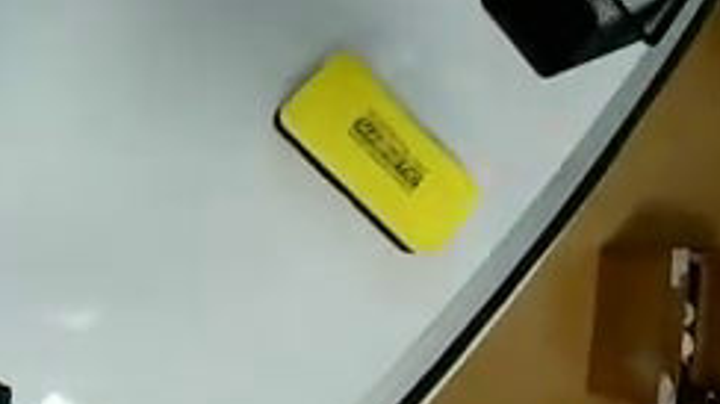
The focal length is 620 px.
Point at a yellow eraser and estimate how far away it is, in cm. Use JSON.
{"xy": [343, 122], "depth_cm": 31.3}
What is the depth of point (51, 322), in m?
0.267
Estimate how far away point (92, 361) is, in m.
0.271
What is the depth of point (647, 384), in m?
1.110
